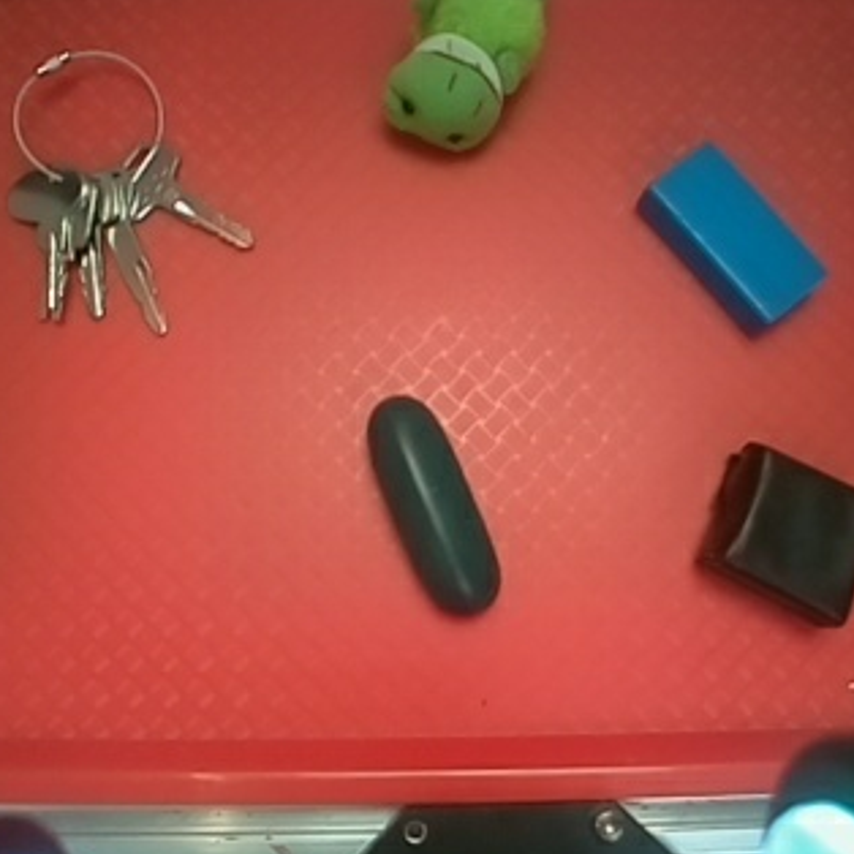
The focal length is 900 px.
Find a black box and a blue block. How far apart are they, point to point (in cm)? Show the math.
Black box: pixel (798, 528), depth ≈ 26.0 cm
Blue block: pixel (730, 235), depth ≈ 28.0 cm
Difference in the image plane ≈ 9.4 cm
Depth difference = 28.0 - 26.0 = 2.0 cm
Straight-line distance = √(difference in the image plane² + depth difference²) = √(9.4² + 2.0²) = 9.6 cm
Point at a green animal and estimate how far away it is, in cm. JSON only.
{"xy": [469, 47], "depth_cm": 26.8}
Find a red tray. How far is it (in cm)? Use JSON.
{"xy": [164, 624], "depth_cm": 27.8}
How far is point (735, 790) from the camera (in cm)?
26.9
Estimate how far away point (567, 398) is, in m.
0.288
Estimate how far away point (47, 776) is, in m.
0.264
